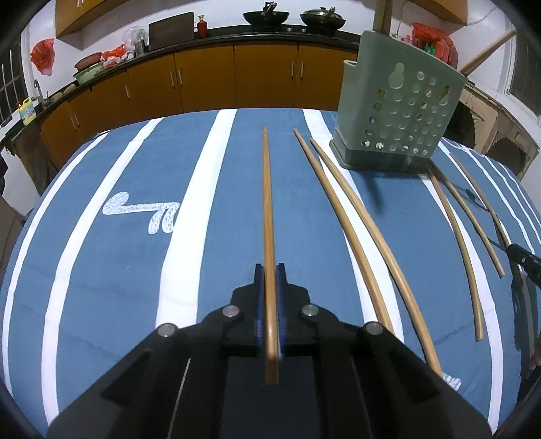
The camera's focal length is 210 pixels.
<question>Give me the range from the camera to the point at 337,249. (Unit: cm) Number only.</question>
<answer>14.1</answer>
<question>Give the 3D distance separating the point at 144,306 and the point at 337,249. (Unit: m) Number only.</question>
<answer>0.138</answer>
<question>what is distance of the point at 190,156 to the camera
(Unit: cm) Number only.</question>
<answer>21.2</answer>
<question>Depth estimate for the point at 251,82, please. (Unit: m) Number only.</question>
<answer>1.069</answer>
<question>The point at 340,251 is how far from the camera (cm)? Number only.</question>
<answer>13.9</answer>
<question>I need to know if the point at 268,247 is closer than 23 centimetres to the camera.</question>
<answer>Yep</answer>
